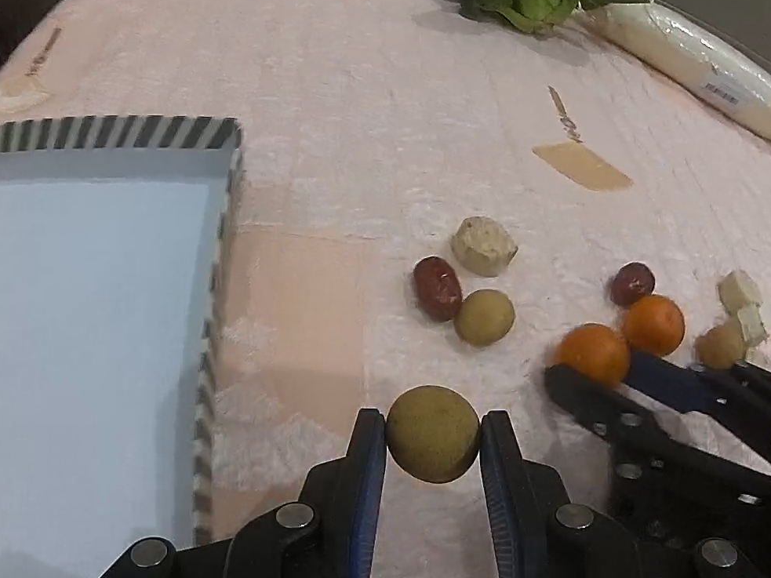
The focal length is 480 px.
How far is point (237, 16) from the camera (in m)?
0.284
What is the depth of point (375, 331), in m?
0.202
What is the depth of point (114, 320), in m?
0.170
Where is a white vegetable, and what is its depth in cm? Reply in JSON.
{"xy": [708, 67], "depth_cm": 37.5}
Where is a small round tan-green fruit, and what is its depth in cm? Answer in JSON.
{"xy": [434, 424], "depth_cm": 11.3}
